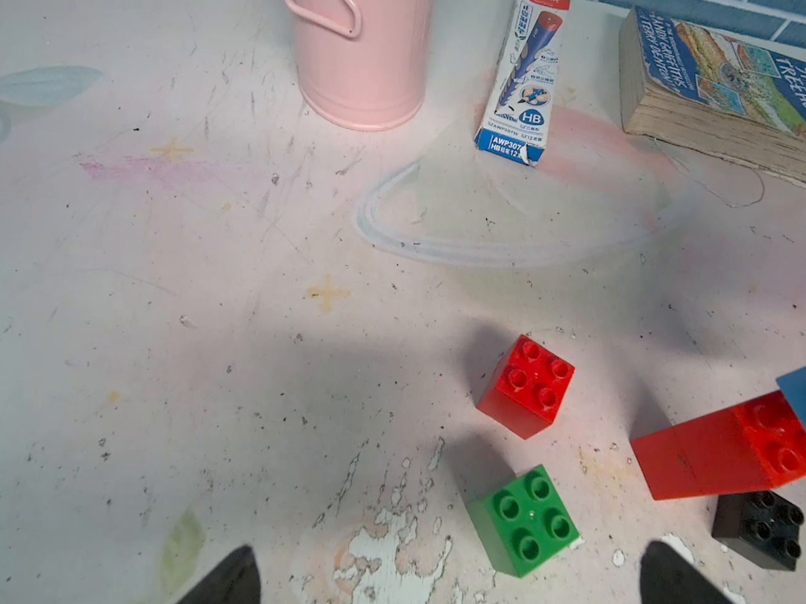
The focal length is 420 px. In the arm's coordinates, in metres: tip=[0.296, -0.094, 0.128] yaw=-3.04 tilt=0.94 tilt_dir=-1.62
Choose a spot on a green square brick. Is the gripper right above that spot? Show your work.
Green square brick: pixel (523, 523)
Where the gripper would land: (397, 540)
Offset right in the image ≈ 0.049 m
Offset up in the image ≈ 0.006 m
Image right, in the arm's axes = (cos(yaw), sin(yaw)) = (cos(-3.04), sin(-3.04)) = (-0.995, -0.101)
Image up, in the arm's axes = (-sin(yaw), cos(yaw)) = (0.101, -0.995)
Move = offset right · image right + offset up · image up = 0.049 · (-0.995, -0.101) + 0.006 · (0.101, -0.995) = (-0.048, -0.011) m
Goal = tip + move = (0.296, -0.094) + (-0.048, -0.011) = (0.248, -0.105) m
Length of the move = √((-0.048)² + (-0.011)²) = 0.049 m
Lined up (within 0.02 m)? 0.049 ≥ 0.02, so no
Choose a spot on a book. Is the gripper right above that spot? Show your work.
Book: pixel (723, 98)
Where the gripper would land: (397, 540)
Offset right in the image ≈ 0.238 m
Offset up in the image ≈ 0.290 m
Image right, in the arm's axes = (cos(yaw), sin(yaw)) = (cos(-3.04), sin(-3.04)) = (-0.995, -0.101)
Image up, in the arm's axes = (-sin(yaw), cos(yaw)) = (0.101, -0.995)
Move = offset right · image right + offset up · image up = 0.238 · (-0.995, -0.101) + 0.290 · (0.101, -0.995) = (-0.208, -0.313) m
Goal = tip + move = (0.296, -0.094) + (-0.208, -0.313) = (0.088, -0.407) m
Length of the move = √((-0.208)² + (-0.313)²) = 0.376 m
Lined up (within 0.02 m)? 0.376 ≥ 0.02, so no
